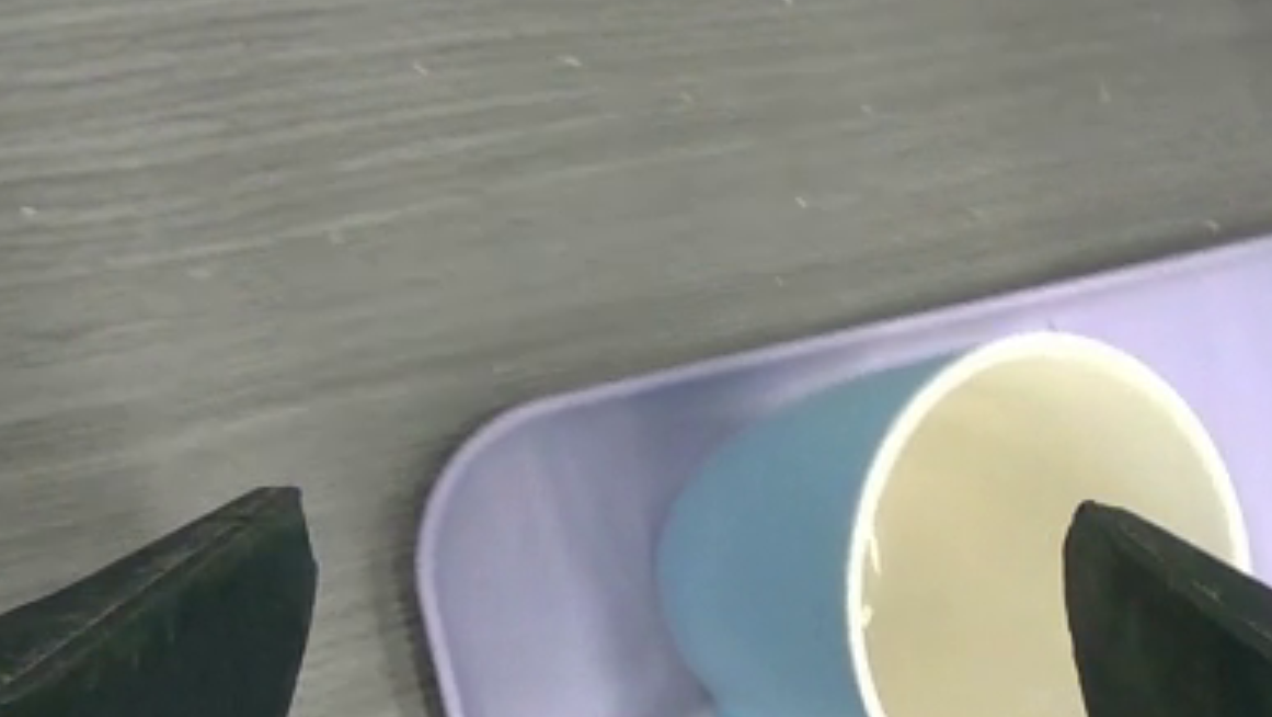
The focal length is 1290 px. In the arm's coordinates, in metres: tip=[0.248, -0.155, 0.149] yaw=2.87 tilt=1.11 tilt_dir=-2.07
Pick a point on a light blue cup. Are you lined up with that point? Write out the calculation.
Light blue cup: pixel (859, 550)
Going straight down, the gripper lands at: (436, 555)
Error right in the image ≈ 0.039 m
Error up in the image ≈ -0.002 m
Image right, in the arm's axes = (cos(yaw), sin(yaw)) = (cos(2.87), sin(2.87)) = (-0.963, 0.268)
Image up, in the arm's axes = (-sin(yaw), cos(yaw)) = (-0.268, -0.963)
Move = error right × image right + error up × image up = 0.039 × (-0.963, 0.268) + (-0.002) × (-0.268, -0.963) = (-0.037, 0.012) m
New position = tip + move = (0.248, -0.155) + (-0.037, 0.012) = (0.211, -0.143) m
Length of the move = √((-0.037)² + 0.012²) = 0.039 m
Lined up (within 0.02 m)? 0.039 ≥ 0.02, so no
